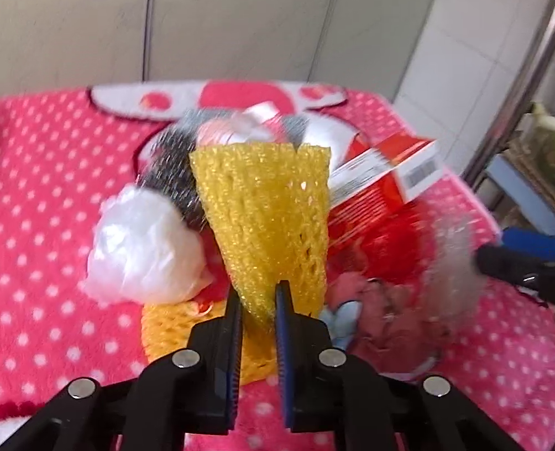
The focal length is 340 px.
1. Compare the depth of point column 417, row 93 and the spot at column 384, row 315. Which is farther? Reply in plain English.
Between point column 417, row 93 and the spot at column 384, row 315, the one lying at greater depth is point column 417, row 93.
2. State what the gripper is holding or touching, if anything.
It is holding a yellow, sponge-like piece of material.
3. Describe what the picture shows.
Black gripper fingers hold a yellow sponge-like piece above a pile of crumpled bags, wrappers and a red and white box on a pink polka-dot cloth.
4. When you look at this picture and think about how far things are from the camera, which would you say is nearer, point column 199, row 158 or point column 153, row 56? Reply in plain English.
When point column 199, row 158 and point column 153, row 56 are compared by distance to the camera, the closer is point column 199, row 158.
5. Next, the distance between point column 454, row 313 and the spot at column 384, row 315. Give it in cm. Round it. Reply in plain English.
The vector from point column 454, row 313 to the spot at column 384, row 315 has a length of 6 cm.
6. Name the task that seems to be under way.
Picking up items from a pile
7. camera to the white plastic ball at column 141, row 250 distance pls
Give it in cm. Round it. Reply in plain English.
The range from the camera to the white plastic ball at column 141, row 250 is 14 cm.
